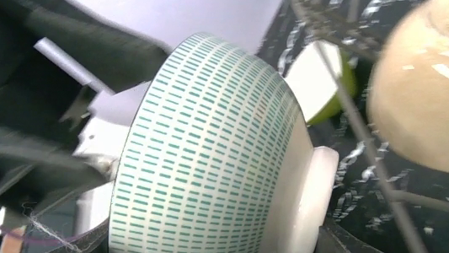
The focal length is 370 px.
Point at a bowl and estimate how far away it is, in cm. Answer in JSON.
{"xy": [225, 175], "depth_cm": 10.7}
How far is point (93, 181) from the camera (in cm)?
15.6
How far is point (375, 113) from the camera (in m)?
0.23
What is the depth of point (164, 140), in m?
0.10
